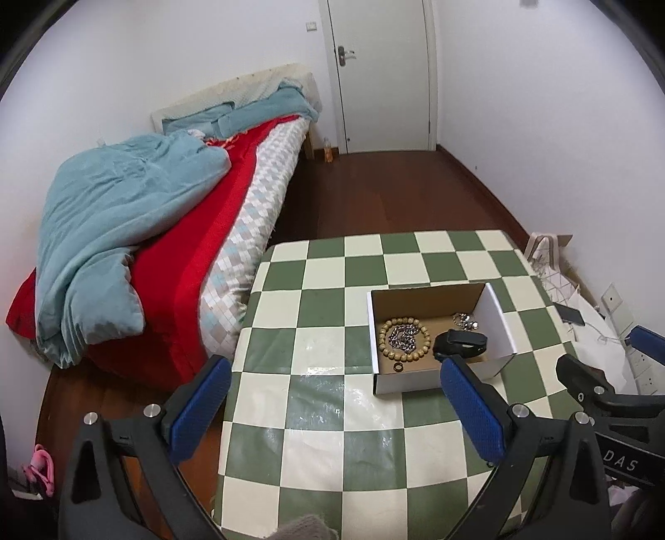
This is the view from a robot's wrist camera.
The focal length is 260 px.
Okay, pixel column 326, row 94 versus pixel column 407, row 317: which one's closer to the camera?
Answer: pixel column 407, row 317
Distance, pixel column 268, row 417 to pixel column 407, row 317?
Answer: 0.248 m
Pixel column 167, row 350 closer than pixel column 323, row 133? True or false?
Answer: true
Is the distance from the camera to pixel column 207, row 321 smaller than the distance from the camera to pixel column 124, row 357? True or false?
Answer: true
How much distance separates the camera from pixel column 268, row 417?
Answer: 0.298 m
how far between pixel column 167, row 350 and pixel column 323, row 133
Answer: 2.184 m
